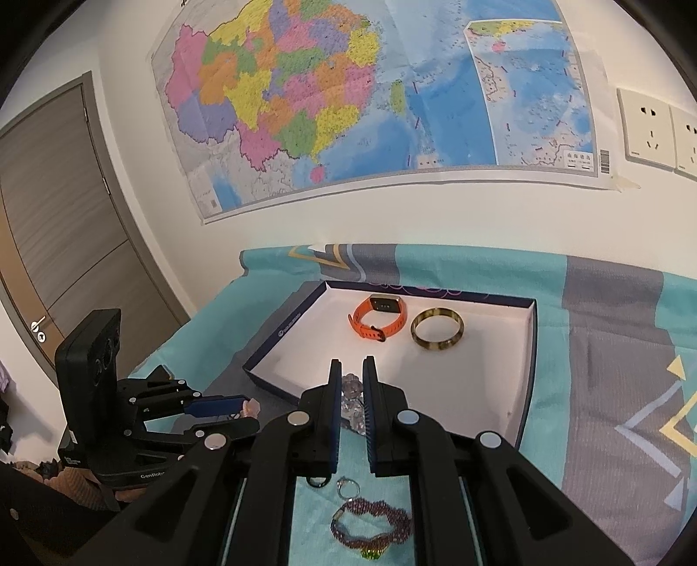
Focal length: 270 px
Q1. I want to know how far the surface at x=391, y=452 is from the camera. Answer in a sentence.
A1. The estimated depth of the surface at x=391, y=452 from the camera is 6 centimetres.

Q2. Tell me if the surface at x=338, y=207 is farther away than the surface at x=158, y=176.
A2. No

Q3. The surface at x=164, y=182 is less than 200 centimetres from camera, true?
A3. Yes

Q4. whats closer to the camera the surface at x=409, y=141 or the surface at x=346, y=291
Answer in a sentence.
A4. Between the surface at x=409, y=141 and the surface at x=346, y=291, the lens is nearest to the surface at x=409, y=141.

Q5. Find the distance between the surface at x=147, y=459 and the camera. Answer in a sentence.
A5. The surface at x=147, y=459 appears at a camera distance of 11 centimetres.

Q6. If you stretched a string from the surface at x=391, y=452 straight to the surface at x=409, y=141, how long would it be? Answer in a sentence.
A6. The distance of the surface at x=391, y=452 from the surface at x=409, y=141 is about 35 centimetres.

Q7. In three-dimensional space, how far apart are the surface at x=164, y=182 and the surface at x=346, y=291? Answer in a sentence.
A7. The vector from the surface at x=164, y=182 to the surface at x=346, y=291 has a length of 84 centimetres.

